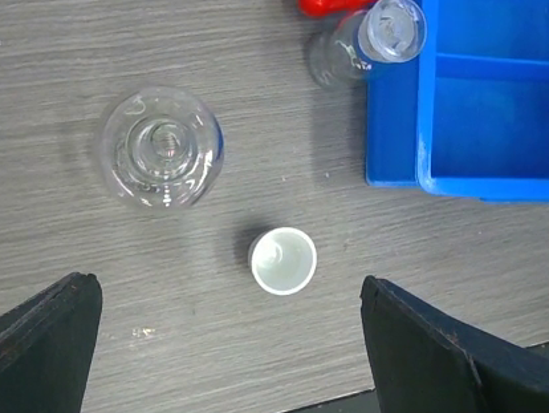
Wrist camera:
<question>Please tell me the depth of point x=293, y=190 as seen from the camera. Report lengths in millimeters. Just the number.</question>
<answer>387</answer>
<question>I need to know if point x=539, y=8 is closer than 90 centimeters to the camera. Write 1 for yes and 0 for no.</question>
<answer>1</answer>
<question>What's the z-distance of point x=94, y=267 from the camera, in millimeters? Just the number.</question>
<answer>344</answer>
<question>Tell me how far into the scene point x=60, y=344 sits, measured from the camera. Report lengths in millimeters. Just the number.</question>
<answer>110</answer>
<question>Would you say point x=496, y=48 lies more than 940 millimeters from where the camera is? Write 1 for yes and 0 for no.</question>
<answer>0</answer>
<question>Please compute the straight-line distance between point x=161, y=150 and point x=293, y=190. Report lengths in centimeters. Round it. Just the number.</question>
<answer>12</answer>
